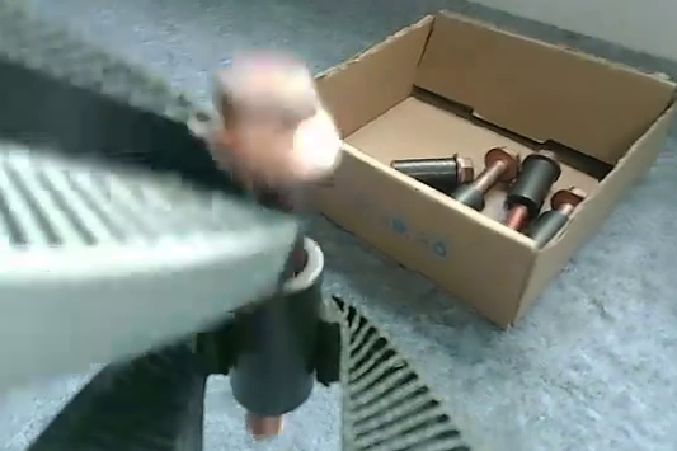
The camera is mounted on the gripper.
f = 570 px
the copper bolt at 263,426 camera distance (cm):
12.1
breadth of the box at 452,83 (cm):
15.9
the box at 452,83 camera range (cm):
36.9
